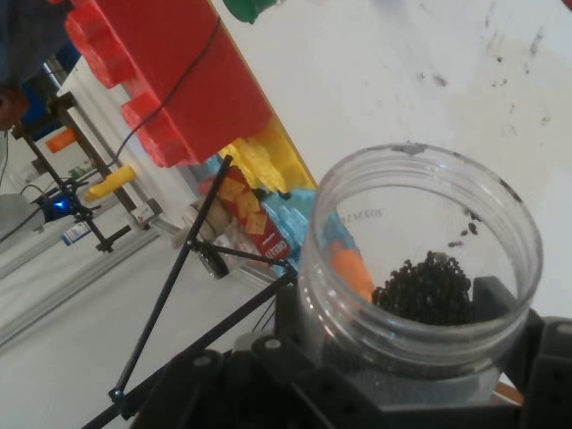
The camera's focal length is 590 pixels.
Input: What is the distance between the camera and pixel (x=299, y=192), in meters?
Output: 1.08
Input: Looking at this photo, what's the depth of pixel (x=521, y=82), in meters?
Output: 0.36
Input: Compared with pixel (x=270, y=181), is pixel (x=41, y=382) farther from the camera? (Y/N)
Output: Y
